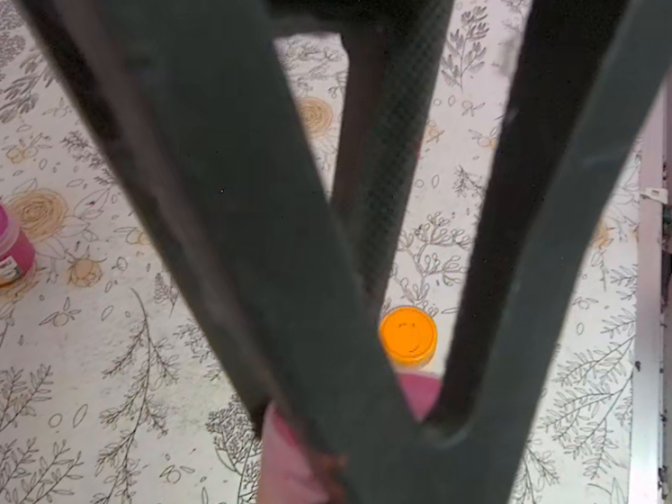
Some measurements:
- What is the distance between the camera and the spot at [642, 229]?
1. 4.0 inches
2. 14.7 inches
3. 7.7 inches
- 2
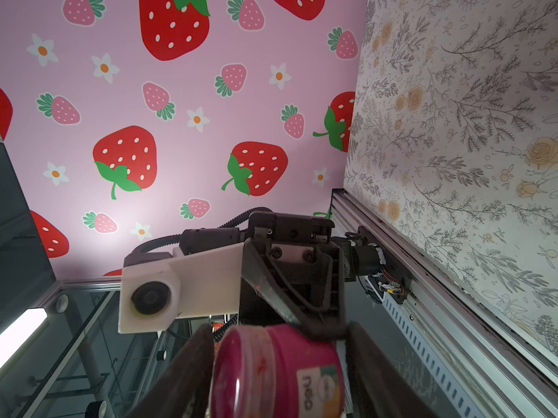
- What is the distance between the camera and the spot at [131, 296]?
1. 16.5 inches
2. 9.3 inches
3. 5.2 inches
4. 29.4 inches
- 3
